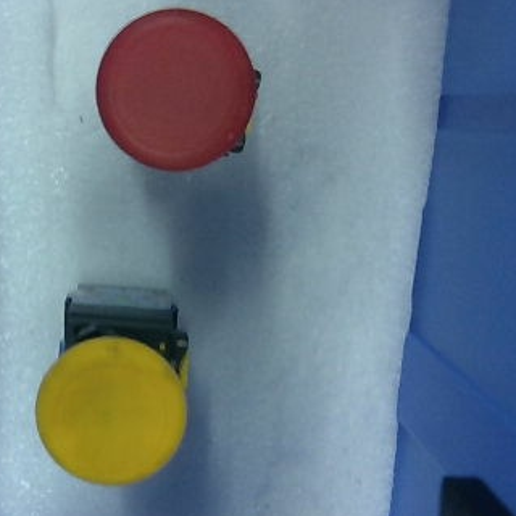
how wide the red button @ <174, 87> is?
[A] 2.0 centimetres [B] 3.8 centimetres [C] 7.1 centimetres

B

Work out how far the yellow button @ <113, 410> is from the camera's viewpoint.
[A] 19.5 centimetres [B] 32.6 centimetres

A

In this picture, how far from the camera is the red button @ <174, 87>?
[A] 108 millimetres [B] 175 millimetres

B

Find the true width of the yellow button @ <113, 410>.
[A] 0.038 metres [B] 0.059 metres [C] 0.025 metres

A

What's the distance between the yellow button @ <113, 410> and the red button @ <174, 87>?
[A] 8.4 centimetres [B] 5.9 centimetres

A

